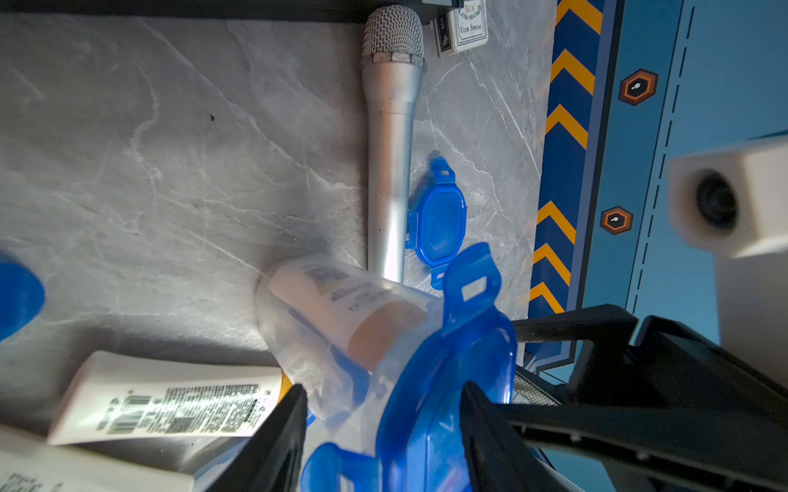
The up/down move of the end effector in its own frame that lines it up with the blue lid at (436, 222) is 1.0 in down.
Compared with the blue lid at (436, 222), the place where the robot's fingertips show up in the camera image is lower.
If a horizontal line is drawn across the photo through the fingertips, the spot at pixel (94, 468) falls below it.
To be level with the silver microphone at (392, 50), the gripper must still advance 6.1 in.
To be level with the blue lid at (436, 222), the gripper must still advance 8.1 in.
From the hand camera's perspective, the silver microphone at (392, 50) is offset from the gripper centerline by 4.4 in up.
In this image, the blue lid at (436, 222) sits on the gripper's right.
